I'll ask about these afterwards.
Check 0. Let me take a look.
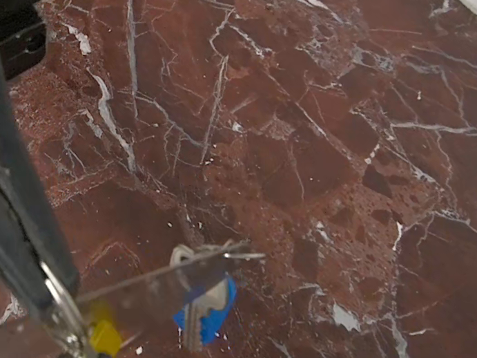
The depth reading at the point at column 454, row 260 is 473 millimeters.
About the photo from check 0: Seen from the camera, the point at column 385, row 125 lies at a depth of 534 millimeters.
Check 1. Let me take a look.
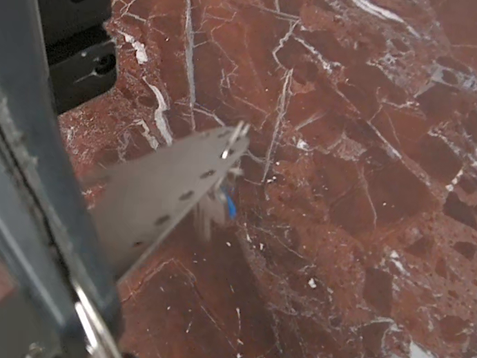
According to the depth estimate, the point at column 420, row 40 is 590 millimeters from the camera.
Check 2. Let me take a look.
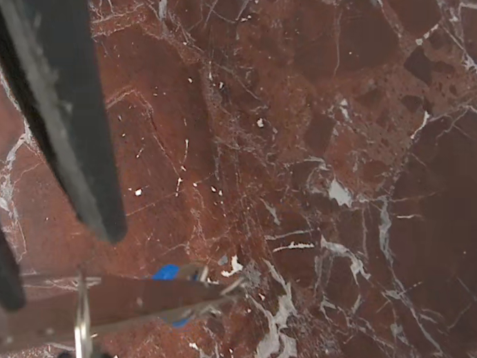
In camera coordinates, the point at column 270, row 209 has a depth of 400 millimeters.
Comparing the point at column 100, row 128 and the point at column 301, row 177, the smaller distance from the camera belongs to the point at column 100, row 128.
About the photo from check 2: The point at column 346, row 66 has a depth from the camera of 439 millimeters.
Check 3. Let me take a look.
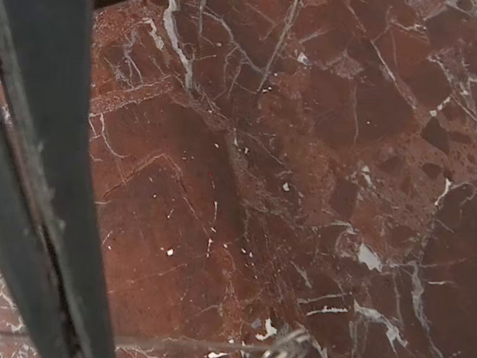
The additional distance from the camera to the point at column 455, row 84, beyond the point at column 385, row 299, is 85 millimeters.
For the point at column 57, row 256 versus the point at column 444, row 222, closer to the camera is the point at column 57, row 256.
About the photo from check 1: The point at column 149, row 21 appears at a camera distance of 524 millimeters.
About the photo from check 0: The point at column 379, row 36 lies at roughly 607 millimeters from the camera.
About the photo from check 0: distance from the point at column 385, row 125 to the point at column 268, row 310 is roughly 230 millimeters
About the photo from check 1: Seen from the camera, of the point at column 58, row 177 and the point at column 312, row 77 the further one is the point at column 312, row 77.
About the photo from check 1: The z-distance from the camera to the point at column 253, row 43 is 536 millimeters.
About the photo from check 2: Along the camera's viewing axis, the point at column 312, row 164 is 417 millimeters out.
